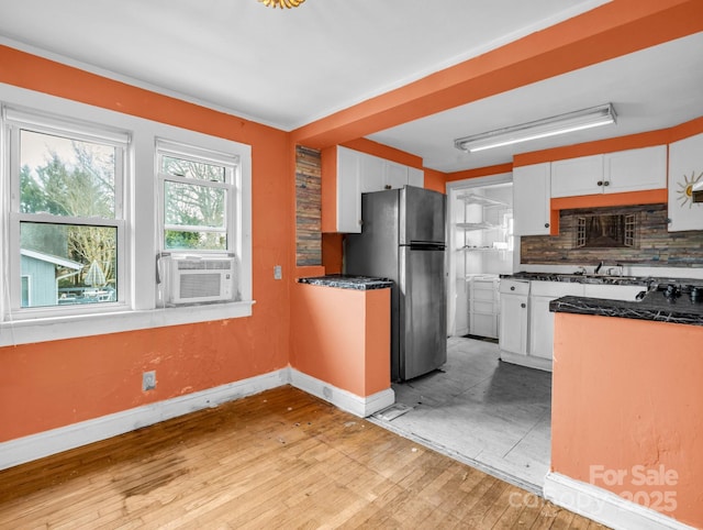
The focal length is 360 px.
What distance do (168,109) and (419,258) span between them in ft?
8.11

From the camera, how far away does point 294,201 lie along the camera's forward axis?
351cm

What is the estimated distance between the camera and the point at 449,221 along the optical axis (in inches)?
213

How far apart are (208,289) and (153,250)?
521mm

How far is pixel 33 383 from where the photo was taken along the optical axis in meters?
2.27

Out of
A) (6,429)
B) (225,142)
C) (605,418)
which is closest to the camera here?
(605,418)

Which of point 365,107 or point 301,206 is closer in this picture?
point 365,107

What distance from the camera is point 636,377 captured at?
169 cm

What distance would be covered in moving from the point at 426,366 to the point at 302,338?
1306 millimetres

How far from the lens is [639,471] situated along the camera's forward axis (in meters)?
1.67

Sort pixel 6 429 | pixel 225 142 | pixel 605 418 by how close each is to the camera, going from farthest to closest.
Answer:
pixel 225 142 > pixel 6 429 > pixel 605 418

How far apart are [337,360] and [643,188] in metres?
3.46

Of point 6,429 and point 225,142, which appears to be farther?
point 225,142

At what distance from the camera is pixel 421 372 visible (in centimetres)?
366

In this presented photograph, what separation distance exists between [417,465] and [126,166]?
2.86 m

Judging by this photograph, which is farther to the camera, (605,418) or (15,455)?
(15,455)

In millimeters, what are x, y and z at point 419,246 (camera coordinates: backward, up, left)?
(-3551, 177, -660)

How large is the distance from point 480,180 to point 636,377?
3.87 meters

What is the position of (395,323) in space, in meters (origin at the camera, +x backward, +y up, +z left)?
(-3.54, -0.57, -0.43)

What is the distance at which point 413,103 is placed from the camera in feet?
8.42

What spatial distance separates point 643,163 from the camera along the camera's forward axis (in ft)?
11.9

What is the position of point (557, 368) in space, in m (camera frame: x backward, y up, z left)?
(-1.91, -0.55, -1.08)

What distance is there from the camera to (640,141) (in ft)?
12.0
